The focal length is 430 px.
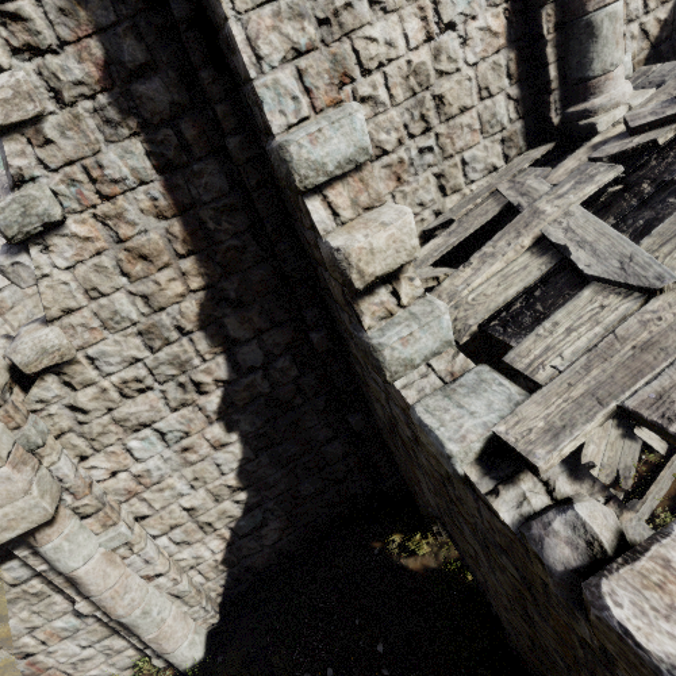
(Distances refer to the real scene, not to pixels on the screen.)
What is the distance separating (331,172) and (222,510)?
562 cm

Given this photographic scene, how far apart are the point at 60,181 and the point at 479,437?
492cm

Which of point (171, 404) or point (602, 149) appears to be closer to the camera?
point (602, 149)

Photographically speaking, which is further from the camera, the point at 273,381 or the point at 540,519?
the point at 273,381

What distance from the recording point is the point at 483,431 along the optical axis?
3483 mm

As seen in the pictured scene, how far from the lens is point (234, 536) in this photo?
7323 mm

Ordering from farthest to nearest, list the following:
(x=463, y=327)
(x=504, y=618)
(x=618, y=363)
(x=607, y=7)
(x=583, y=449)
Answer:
(x=583, y=449)
(x=607, y=7)
(x=504, y=618)
(x=463, y=327)
(x=618, y=363)

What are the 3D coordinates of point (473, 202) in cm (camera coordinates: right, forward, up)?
(189, 616, 190)

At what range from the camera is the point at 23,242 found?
15.6 ft

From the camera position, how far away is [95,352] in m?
5.33

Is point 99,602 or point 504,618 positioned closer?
point 504,618

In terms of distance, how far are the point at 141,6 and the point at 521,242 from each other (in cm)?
464

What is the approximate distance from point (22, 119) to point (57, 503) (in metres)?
4.43

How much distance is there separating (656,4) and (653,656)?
8080 mm

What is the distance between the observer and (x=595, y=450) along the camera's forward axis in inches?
274

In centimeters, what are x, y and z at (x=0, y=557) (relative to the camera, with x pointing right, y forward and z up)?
(-482, 594, -314)

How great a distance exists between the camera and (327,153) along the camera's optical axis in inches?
154

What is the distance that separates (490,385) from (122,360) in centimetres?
445

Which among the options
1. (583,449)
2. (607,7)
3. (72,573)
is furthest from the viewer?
(583,449)

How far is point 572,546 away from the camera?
2.76 m

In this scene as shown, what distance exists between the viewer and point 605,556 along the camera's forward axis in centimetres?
265

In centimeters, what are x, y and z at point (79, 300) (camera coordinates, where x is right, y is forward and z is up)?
(-312, 503, 45)

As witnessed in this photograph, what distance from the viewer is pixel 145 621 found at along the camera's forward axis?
6.54m
